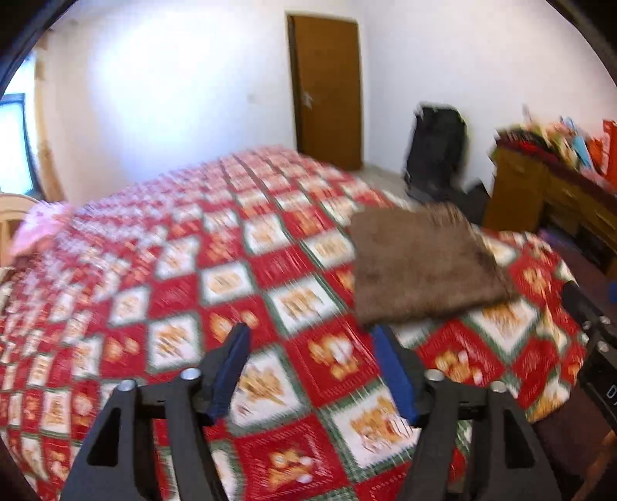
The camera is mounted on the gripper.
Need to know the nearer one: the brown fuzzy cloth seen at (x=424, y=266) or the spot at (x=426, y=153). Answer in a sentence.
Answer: Measured from the camera, the closer of the brown fuzzy cloth seen at (x=424, y=266) and the spot at (x=426, y=153) is the brown fuzzy cloth seen at (x=424, y=266).
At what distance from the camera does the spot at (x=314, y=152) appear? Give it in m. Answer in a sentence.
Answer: Measured from the camera, the spot at (x=314, y=152) is 2.423 m away.
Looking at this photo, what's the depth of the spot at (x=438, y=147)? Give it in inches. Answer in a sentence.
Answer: The camera sees the spot at (x=438, y=147) at a depth of 60.4 in.
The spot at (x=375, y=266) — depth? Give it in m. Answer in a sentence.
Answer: The spot at (x=375, y=266) sits 0.293 m from the camera.
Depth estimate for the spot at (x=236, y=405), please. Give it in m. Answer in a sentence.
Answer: From the lens, the spot at (x=236, y=405) is about 0.206 m away.
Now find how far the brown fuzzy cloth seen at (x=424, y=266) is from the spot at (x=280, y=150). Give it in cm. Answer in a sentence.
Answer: The estimated distance from the brown fuzzy cloth seen at (x=424, y=266) to the spot at (x=280, y=150) is 118.5 cm.
